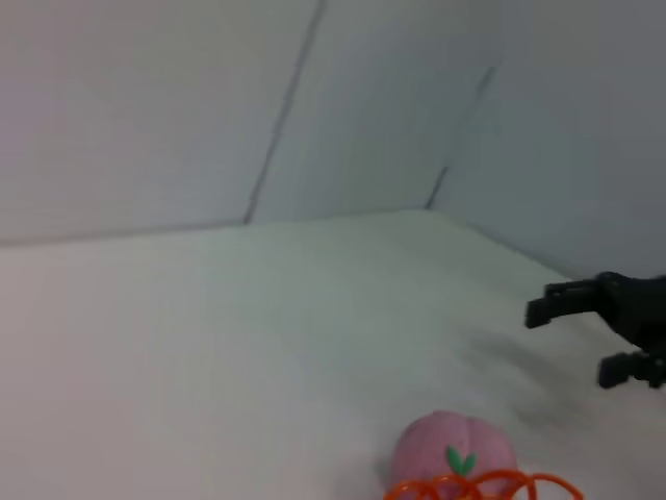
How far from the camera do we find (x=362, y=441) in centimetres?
37.0

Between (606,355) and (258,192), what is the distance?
1.241ft

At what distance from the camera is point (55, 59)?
1.280ft

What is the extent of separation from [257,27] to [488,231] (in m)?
0.51

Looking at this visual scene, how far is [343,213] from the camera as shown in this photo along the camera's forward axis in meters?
0.75

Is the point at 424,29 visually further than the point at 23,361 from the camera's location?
Yes

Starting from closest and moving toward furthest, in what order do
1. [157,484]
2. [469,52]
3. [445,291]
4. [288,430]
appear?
[157,484]
[288,430]
[445,291]
[469,52]

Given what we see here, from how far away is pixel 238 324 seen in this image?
0.44 meters

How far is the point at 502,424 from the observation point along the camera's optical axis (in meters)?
0.44

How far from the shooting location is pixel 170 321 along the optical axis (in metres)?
0.42

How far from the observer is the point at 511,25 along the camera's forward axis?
839 mm

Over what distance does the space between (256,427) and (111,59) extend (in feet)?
0.83

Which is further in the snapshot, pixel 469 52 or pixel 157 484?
pixel 469 52

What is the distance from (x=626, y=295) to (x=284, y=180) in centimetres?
32.9

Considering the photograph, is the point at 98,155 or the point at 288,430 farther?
the point at 98,155

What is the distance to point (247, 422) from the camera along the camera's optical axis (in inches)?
13.84

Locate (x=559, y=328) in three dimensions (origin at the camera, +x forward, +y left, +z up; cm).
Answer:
(65.8, -24.0, -7.8)

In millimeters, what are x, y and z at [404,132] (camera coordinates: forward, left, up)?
(761, -94, 144)

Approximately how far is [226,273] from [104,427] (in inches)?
8.24

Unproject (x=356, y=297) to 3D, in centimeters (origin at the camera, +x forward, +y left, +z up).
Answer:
(55.2, -2.6, -3.9)

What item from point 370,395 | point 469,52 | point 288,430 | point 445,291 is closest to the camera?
point 288,430

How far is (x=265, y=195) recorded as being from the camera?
0.61 metres

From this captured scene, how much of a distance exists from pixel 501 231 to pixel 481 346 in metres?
0.37
